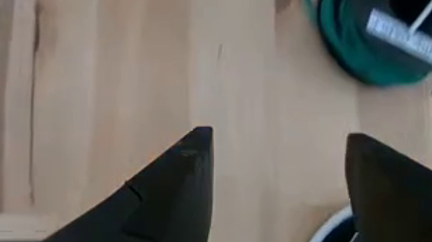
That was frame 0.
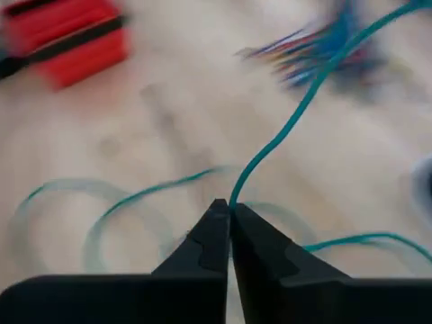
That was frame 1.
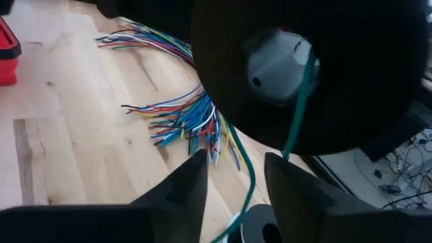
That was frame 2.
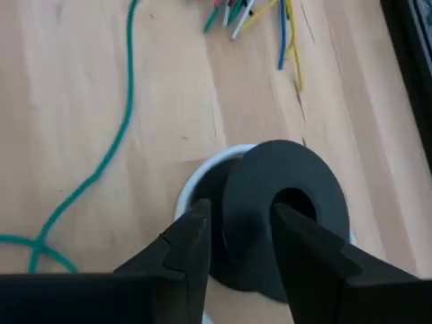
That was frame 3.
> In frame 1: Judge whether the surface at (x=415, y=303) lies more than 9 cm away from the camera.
No
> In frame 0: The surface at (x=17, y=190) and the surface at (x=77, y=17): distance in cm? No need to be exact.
8
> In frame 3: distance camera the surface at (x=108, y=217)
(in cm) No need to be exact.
12
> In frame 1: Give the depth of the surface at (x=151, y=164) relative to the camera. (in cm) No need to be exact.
24
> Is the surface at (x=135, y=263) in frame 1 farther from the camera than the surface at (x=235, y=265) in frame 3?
Yes
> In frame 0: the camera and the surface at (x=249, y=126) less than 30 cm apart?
Yes
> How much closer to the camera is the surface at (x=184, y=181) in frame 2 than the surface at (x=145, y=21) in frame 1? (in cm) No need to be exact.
30
